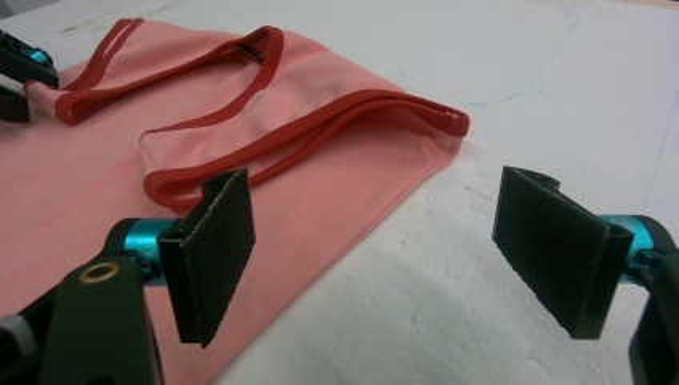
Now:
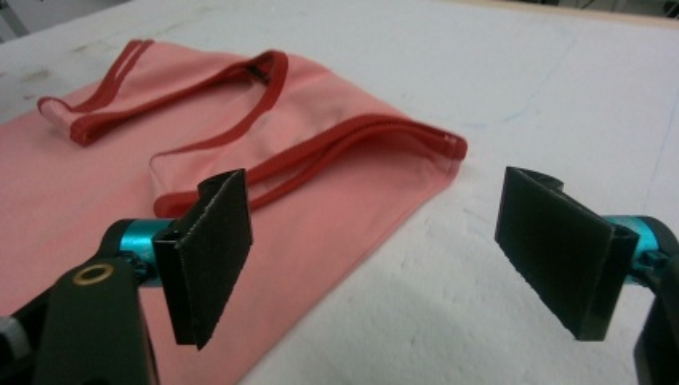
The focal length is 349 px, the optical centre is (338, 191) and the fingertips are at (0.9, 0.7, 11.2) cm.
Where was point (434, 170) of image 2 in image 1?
[435, 147]
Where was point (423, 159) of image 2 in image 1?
[423, 136]
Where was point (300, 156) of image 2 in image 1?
[296, 133]
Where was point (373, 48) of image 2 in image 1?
[372, 28]
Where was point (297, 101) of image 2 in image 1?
[293, 78]
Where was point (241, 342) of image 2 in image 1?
[235, 320]
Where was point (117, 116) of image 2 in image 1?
[104, 94]
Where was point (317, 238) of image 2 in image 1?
[315, 215]
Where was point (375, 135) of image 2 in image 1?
[374, 111]
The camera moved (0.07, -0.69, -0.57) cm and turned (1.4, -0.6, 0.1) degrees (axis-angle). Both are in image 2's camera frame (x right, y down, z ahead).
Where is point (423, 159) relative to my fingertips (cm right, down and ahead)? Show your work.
Match in image 1: (423, 136)
Lens distortion: small
With the camera's turn undone = (423, 136) rotated by (-1.4, 0.6, -0.1) degrees = (426, 144)
Disparity in y = 144 - 159 = -15 px
Pixels from centre = 144 - 191 = -47 px
Depth = (focal length * move down - pixels from centre * move ahead) / disparity = (349 * (-0.69) - (-47) * (-0.57)) / (-15) = (-240.81 - 26.79) / (-15) = -267.6 / (-15) = 17.8 cm
Right of the camera = (x - centre x) * depth / focal length = (423 - 338) * 17.8 / 349 = 4.3 cm
Down from the camera = (y - centre y) * depth / focal length = (159 - 191) * 17.8 / 349 = -1.6 cm
From the fingertips = (right, down, depth) - fingertips = (4.3, -1.6, 17.8) - (0.9, 0.7, 11.2) = (3.4, -2.3, 6.6) cm
Would the fingertips close on that exact spot? no
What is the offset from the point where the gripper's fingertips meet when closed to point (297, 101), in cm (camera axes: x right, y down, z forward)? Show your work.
Match in image 1: (293, 78)
Lens distortion: small, but the shift is too small to rely on once the turn is undone
Depth by eye ~ 22.5 cm
Right of the camera = (x - centre x) * depth / focal length = (297 - 338) * 22.5 / 349 = -2.6 cm
Down from the camera = (y - centre y) * depth / focal length = (101 - 191) * 22.5 / 349 = -5.8 cm
From the fingertips = (right, down, depth) - fingertips = (-2.6, -5.8, 22.5) - (0.9, 0.7, 11.2) = (-3.5, -6.5, 11.3) cm
Would the fingertips close on that exact spot? no
